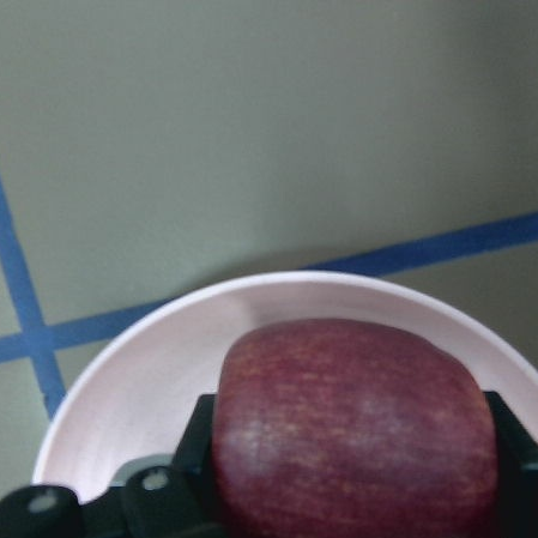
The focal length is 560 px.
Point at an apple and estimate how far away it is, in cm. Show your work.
Location: (355, 466)
Edge pixels: (212, 446), (495, 446)
Span in pixels = 495 - 212 = 283 px
Physical span ~ 6.2 cm
Distance = focal length * physical span / span in pixels = 560 * 6.2 / 283 = 12.3 cm
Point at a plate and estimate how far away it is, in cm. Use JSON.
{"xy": [126, 410], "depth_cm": 18.6}
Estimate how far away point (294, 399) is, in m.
0.124
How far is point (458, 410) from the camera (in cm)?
12.5
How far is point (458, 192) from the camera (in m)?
0.178
